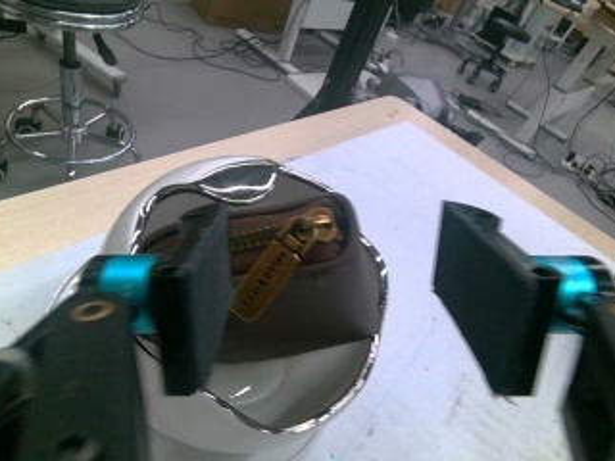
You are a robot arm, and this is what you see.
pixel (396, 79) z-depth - 194 centimetres.
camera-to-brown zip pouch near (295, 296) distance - 13 centimetres.
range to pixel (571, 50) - 334 centimetres.
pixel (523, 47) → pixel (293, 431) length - 414 centimetres.
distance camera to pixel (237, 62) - 209 centimetres.
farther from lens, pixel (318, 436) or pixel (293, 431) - Pixel (318, 436).
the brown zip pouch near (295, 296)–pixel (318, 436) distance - 14 centimetres.
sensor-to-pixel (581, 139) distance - 296 centimetres.
